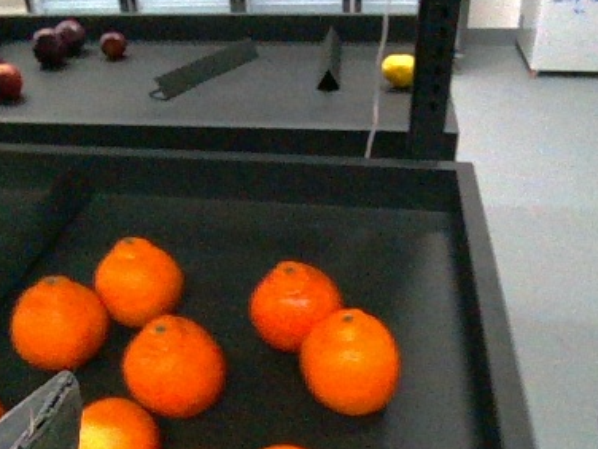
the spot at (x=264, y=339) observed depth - 0.658 metres.
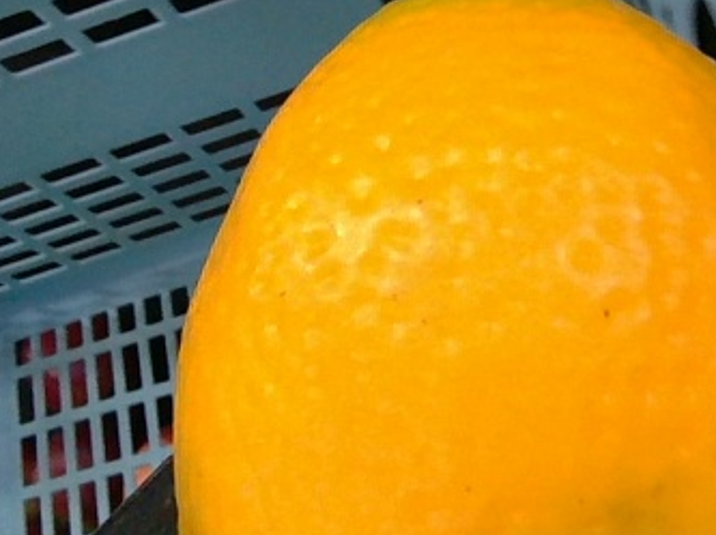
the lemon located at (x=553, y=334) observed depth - 0.058 metres.
